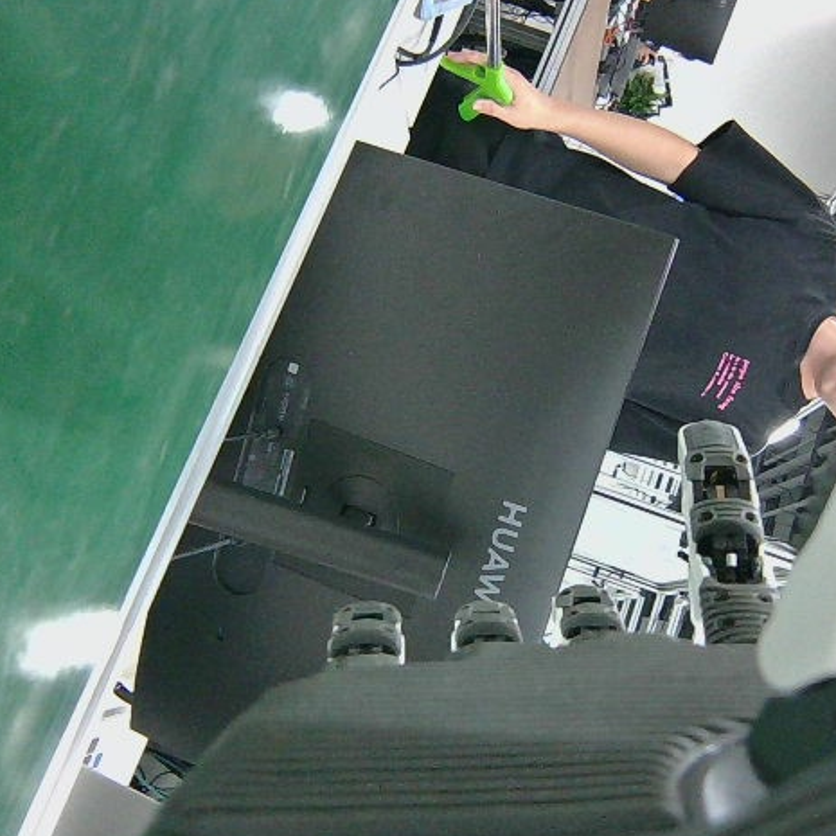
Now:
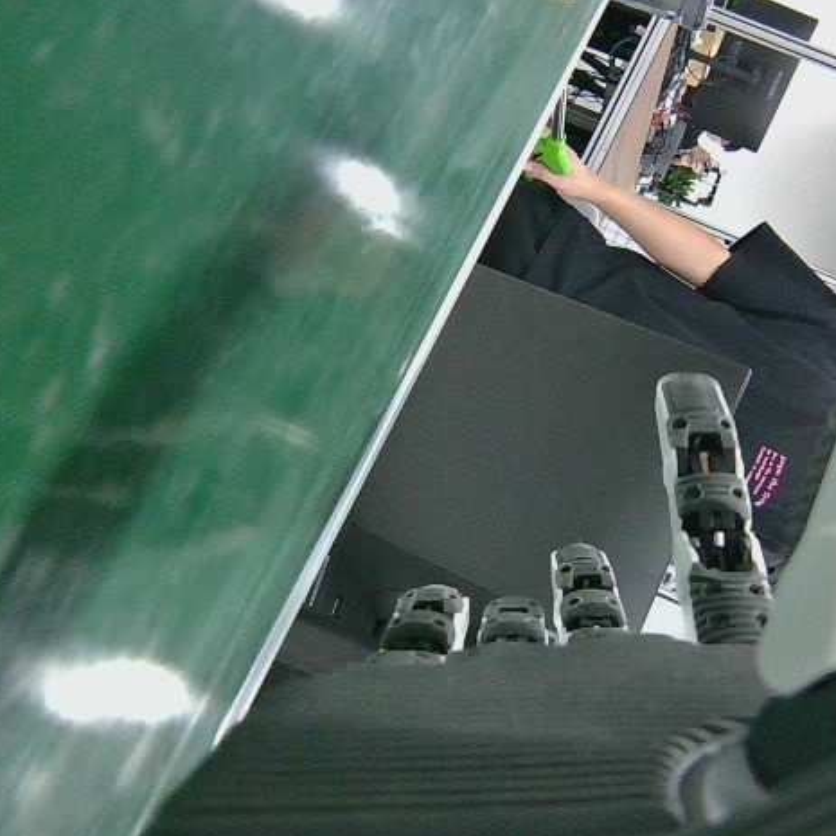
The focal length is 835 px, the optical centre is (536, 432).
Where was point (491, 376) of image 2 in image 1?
[433, 263]
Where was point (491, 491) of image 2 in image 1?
[442, 374]
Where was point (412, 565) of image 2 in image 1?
[373, 450]
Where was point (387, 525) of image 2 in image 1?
[346, 415]
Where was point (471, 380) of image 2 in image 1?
[415, 268]
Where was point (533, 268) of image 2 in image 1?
[485, 185]
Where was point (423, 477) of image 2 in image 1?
[376, 366]
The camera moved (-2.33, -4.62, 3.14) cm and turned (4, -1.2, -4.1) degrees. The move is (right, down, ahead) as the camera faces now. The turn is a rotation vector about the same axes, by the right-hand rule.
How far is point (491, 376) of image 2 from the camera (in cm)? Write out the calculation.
Same point in image 1: (433, 263)
Lens distortion: small
Without the rotation = (433, 263) rotated by (-4, 1.2, 4.1) degrees = (462, 317)
Shift in y = 317 - 376 = -59 px
Pixels from centre = 317 - 432 = -115 px
Depth = (focal length × move down - pixels from centre × move ahead) / shift = (835 × (-4.62) - (-115) × 3.14) / (-59) = (-3857.7 - (-361.1)) / (-59) = -3496.6 / (-59) = 59.3 cm
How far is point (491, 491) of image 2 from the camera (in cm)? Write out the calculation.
Same point in image 1: (442, 374)
Lens distortion: small
Without the rotation = (442, 374) rotated by (-4, 1.2, 4.1) degrees = (462, 426)
Shift in y = 426 - 491 = -65 px
Pixels from centre = 426 - 432 = -6 px
Depth = (focal length × move down - pixels from centre × move ahead) / shift = (835 × (-4.62) - (-6) × 3.14) / (-65) = (-3857.7 - (-18.84)) / (-65) = -3838.86 / (-65) = 59.1 cm
